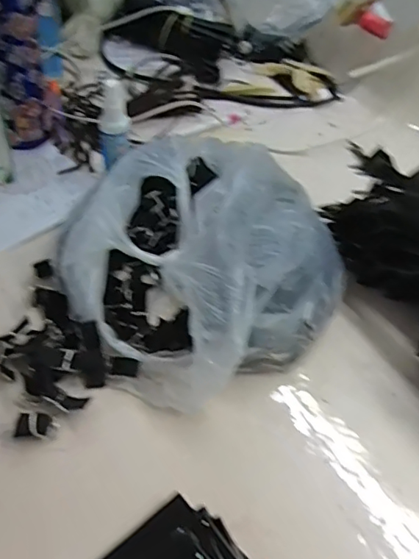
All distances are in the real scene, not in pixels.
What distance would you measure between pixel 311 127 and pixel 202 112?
5.50 inches

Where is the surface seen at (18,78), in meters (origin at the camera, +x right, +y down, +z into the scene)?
(-0.199, -0.209, 0.543)

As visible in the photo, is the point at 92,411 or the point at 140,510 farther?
the point at 92,411

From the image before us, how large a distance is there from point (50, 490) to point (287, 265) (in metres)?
0.24

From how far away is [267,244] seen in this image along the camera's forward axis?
0.44m

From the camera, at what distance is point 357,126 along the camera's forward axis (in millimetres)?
696

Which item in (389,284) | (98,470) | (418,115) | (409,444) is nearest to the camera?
(98,470)

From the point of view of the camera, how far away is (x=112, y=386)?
1.395 feet

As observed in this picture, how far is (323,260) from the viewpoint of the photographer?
45.7cm

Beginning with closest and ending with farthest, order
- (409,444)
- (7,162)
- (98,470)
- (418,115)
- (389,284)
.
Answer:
(98,470)
(409,444)
(389,284)
(7,162)
(418,115)

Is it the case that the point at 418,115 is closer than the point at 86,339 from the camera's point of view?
No

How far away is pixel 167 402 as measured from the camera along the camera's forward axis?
418 millimetres

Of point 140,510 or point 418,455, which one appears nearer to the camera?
point 140,510

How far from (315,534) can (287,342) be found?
138mm

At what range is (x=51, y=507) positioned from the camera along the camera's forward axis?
37.1 centimetres

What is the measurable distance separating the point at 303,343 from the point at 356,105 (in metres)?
0.44

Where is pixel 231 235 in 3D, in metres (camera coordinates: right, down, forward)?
(0.017, -0.034, 0.414)

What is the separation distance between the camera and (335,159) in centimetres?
64.7

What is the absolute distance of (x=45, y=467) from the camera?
387 millimetres

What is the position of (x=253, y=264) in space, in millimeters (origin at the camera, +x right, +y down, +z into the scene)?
(35, -12, 427)

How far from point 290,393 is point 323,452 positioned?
54mm

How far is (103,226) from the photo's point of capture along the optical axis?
445mm

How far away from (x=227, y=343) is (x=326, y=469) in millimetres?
123
